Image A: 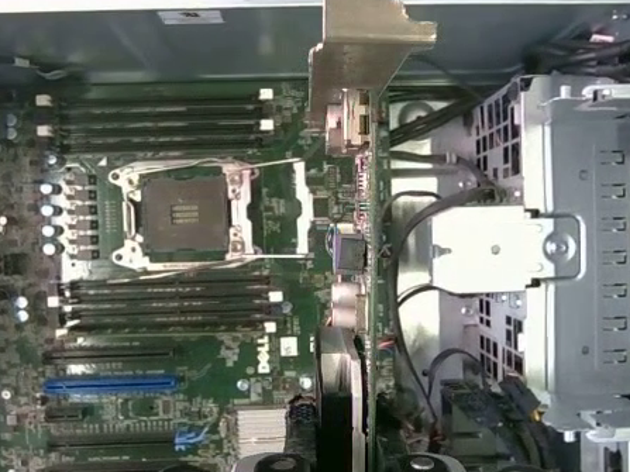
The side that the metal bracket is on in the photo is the right.
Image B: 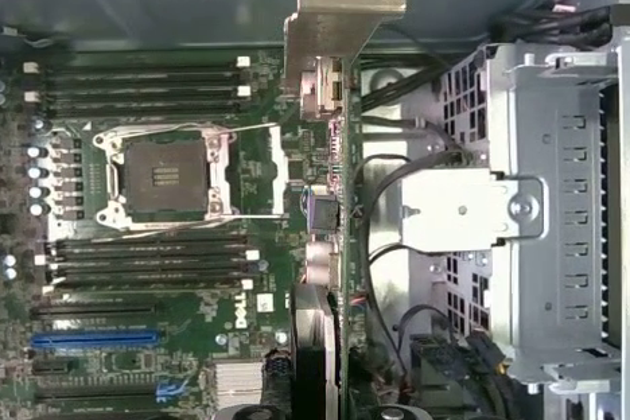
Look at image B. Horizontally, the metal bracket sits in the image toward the right.
